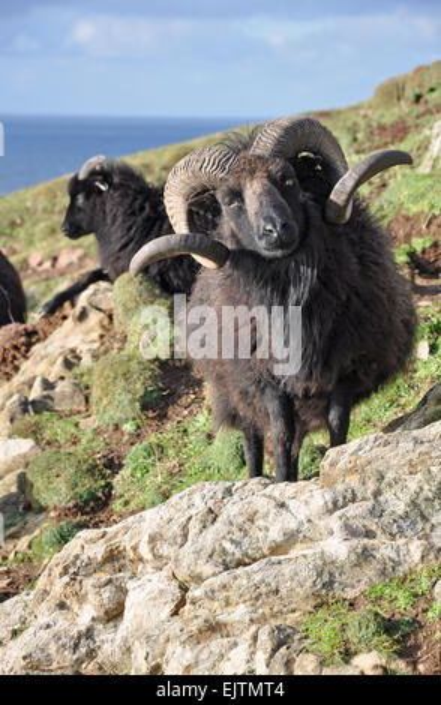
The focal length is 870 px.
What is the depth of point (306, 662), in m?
4.379
